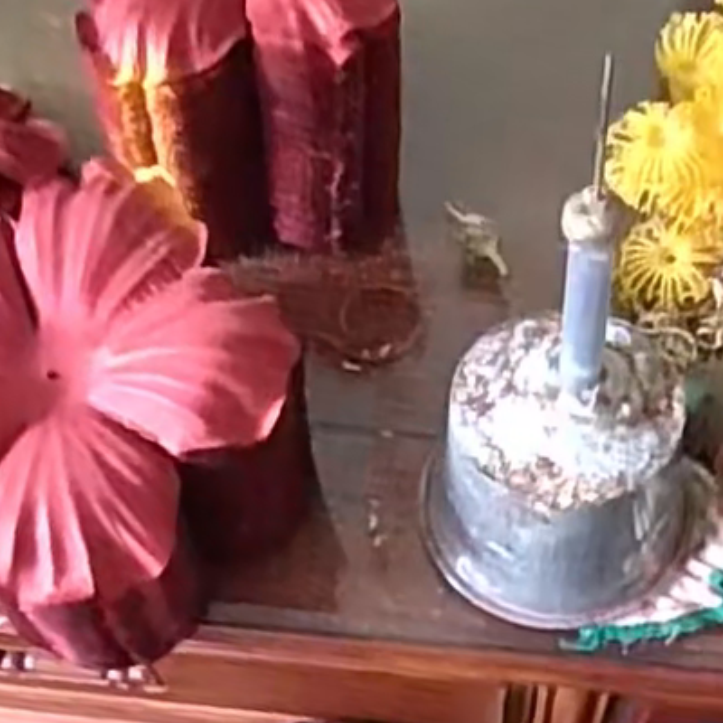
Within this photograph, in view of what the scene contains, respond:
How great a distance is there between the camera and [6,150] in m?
0.47

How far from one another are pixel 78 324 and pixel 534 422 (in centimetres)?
13.9

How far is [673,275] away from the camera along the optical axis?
41.4 centimetres

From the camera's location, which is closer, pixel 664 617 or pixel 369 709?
pixel 664 617

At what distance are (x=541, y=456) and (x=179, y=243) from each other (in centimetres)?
12.5

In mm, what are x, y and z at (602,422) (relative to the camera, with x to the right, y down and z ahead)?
(68, 17, 320)

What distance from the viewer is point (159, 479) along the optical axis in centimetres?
32.1

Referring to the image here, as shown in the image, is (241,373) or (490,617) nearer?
(241,373)

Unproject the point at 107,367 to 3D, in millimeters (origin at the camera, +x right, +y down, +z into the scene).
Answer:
(-74, 2, 340)

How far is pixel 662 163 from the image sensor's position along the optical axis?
395mm

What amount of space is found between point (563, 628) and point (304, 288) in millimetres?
162

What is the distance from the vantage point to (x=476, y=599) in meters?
0.36

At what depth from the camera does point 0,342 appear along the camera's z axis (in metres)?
0.34

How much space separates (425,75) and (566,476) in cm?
56.9

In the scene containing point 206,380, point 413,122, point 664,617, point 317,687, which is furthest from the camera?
point 413,122

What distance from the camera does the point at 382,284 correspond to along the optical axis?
44.5cm

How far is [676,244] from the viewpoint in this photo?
413 mm

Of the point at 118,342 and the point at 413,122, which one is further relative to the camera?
the point at 413,122

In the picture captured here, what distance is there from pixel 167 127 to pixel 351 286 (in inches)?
3.57

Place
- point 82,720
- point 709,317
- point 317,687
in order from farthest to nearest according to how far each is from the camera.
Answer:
point 82,720
point 317,687
point 709,317

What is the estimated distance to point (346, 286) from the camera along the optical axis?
0.44 m

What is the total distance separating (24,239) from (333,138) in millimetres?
116

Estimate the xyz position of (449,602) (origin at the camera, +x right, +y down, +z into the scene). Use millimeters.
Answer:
(29, 79, 369)
